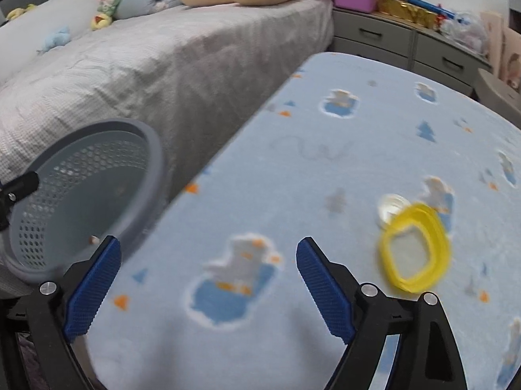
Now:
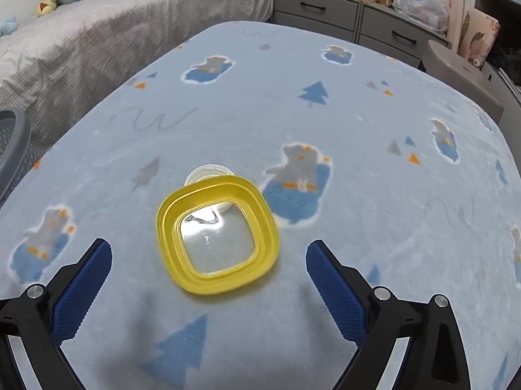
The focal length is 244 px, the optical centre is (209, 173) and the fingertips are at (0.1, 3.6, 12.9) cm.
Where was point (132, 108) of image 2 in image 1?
[289, 136]
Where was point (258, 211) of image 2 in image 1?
[433, 232]
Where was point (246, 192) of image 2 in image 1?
[426, 217]
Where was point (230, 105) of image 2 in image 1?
[376, 141]
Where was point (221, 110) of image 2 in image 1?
[372, 145]
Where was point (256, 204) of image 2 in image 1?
[433, 226]
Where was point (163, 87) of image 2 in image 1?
[309, 117]
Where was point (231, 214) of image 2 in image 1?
[413, 235]
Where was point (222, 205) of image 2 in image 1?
[406, 228]
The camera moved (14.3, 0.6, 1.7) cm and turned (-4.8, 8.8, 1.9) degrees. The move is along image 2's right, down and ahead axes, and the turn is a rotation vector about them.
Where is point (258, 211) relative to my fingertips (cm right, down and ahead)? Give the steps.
Match in image 1: (433, 232)
Lens distortion: too large to triangulate
Estimated depth ~ 15.4 cm
Right of the camera = (x - centre x) * depth / focal length = (258 - 209) * 15.4 / 244 = 3.1 cm
Down from the camera = (y - centre y) * depth / focal length = (211 - 173) * 15.4 / 244 = 2.4 cm
Offset = (right, down, depth) - fingertips = (3.1, 2.4, 15.4) - (0.1, 3.6, 12.9) = (3.0, -1.2, 2.5) cm
Between the fingers? no
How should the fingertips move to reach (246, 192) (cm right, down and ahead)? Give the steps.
Match in image 1: (426, 217)
Lens distortion: too large to triangulate
Estimated depth ~ 16.0 cm
Right of the camera = (x - centre x) * depth / focal length = (246 - 209) * 16.0 / 244 = 2.4 cm
Down from the camera = (y - centre y) * depth / focal length = (192 - 173) * 16.0 / 244 = 1.2 cm
Offset = (right, down, depth) - fingertips = (2.4, 1.2, 16.0) - (0.1, 3.6, 12.9) = (2.3, -2.4, 3.1) cm
Between the fingers? no
